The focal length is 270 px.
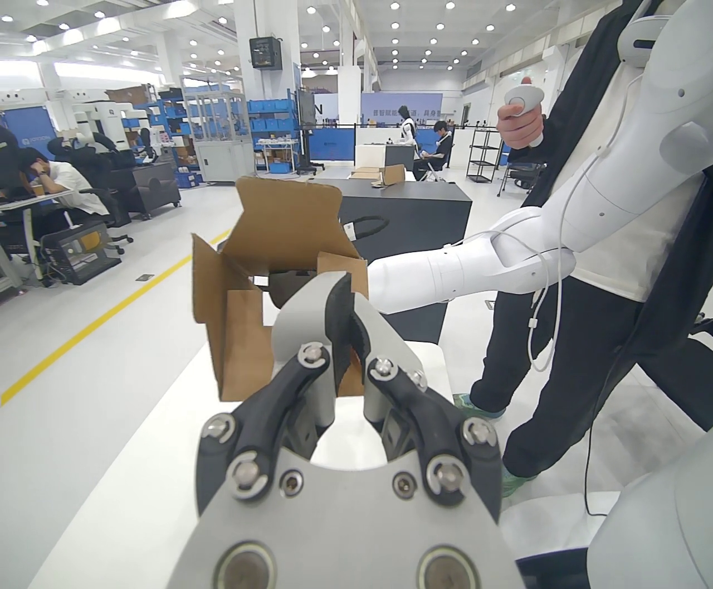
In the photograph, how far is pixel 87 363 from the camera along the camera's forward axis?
146.9cm

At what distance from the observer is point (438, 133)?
426.4 centimetres

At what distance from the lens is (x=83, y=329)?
5.654 ft

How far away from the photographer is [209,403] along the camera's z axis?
530 millimetres

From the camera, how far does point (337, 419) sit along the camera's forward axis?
500 millimetres

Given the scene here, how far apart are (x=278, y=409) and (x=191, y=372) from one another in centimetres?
63.6

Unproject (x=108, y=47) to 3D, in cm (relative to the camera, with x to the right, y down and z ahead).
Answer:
(-474.7, -495.1, 460.4)

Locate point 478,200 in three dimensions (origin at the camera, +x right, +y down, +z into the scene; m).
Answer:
(2.146, -1.611, 4.333)

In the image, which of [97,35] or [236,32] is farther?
[236,32]

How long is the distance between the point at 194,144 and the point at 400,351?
6.45m

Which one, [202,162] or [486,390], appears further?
[202,162]

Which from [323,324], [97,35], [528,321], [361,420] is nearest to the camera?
[323,324]

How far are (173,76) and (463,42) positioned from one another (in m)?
6.55

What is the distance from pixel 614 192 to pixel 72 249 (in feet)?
10.74

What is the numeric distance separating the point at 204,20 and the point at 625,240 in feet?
26.99

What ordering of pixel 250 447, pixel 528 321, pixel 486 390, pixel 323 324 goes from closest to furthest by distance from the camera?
pixel 250 447
pixel 323 324
pixel 528 321
pixel 486 390

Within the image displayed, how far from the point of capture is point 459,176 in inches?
216.92

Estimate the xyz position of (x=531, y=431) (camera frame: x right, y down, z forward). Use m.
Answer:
(0.602, 0.438, 0.842)

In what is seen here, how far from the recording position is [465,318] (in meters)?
1.89

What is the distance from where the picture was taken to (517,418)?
1.19 m

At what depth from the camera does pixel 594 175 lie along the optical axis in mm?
281

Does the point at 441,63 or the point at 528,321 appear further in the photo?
the point at 441,63

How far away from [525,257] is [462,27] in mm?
8155
